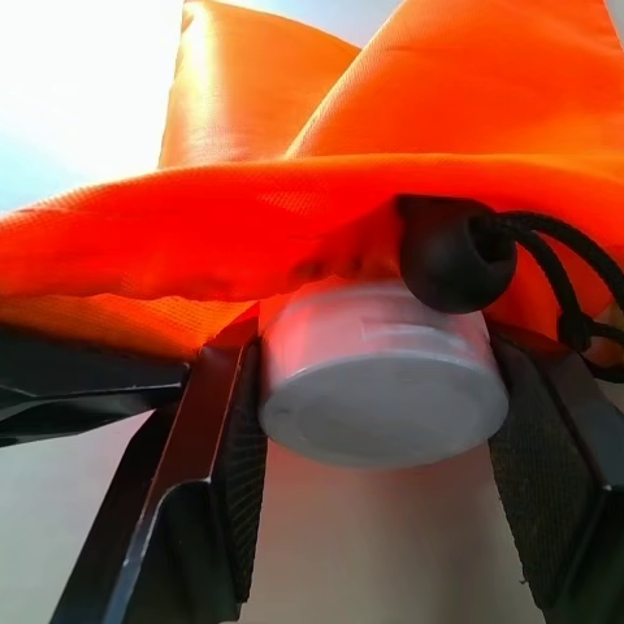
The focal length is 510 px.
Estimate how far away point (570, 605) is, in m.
0.064
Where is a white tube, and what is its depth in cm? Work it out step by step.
Pixel: (373, 377)
Edge pixels: (265, 375), (499, 375)
Apparent size = 499 - 265 = 234 px
True size ≈ 3.4 cm
Distance = focal length × true size / apparent size = 510 × 3.4 / 234 = 7.4 cm
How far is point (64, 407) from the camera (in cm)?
7.4
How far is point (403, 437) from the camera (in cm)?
8.3
